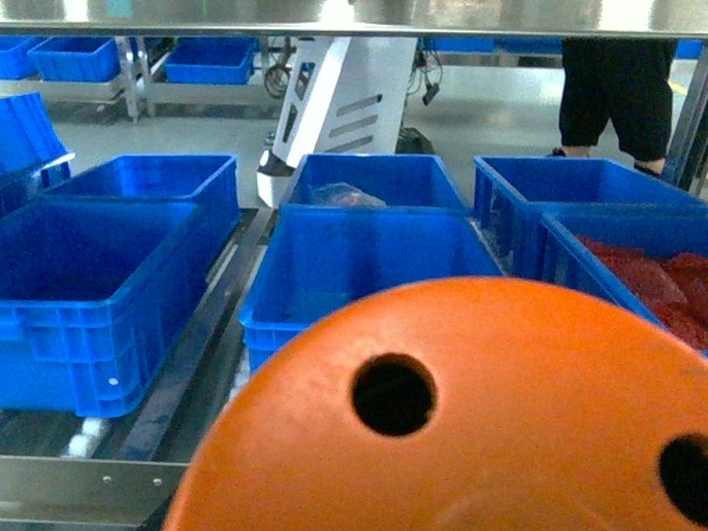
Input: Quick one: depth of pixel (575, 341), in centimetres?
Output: 8.1
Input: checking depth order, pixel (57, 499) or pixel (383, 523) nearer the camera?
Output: pixel (383, 523)
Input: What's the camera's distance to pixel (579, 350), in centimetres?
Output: 8.0
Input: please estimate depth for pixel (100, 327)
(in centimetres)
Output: 63.2
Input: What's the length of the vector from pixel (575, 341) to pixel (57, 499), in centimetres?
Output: 69.9
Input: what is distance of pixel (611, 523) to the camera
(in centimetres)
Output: 6.6
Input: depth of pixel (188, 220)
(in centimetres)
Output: 92.5
